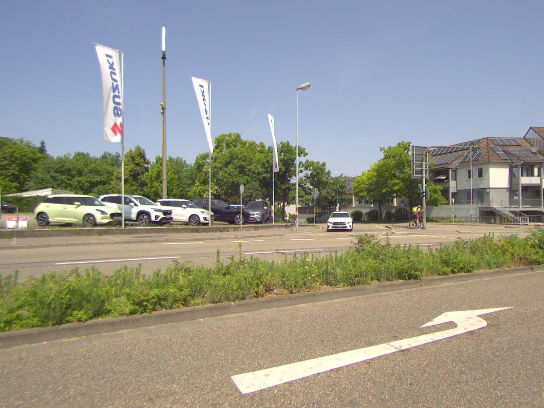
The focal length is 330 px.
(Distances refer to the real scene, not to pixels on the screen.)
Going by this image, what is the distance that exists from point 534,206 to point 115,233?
49133 mm

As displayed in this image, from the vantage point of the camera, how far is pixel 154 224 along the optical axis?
16954 mm

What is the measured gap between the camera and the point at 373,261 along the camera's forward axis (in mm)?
6486

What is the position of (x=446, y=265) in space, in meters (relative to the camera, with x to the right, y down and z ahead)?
(3.84, 1.30, 7.20)

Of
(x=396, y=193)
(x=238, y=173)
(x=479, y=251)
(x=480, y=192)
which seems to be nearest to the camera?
(x=479, y=251)

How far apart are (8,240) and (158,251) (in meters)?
5.52

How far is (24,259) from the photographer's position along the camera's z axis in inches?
334

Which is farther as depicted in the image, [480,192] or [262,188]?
[480,192]

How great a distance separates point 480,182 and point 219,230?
40268 mm

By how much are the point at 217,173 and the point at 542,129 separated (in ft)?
149

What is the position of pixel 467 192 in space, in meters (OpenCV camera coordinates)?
(27.46, -1.60, 46.14)

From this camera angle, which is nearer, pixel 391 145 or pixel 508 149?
pixel 508 149

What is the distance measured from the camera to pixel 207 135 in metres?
17.9

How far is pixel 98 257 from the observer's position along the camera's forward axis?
8964mm

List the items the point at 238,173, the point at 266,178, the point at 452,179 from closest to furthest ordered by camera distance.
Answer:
the point at 266,178, the point at 238,173, the point at 452,179

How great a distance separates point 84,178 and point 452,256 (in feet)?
228

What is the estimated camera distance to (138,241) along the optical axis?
1290 cm

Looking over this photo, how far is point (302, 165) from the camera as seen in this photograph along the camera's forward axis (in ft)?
109

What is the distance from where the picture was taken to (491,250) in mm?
8844

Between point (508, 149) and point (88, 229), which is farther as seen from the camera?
point (508, 149)

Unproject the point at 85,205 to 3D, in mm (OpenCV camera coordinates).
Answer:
(-8464, 52, 15555)

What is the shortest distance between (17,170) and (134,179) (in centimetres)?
2231

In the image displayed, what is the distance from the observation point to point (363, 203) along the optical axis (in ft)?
221
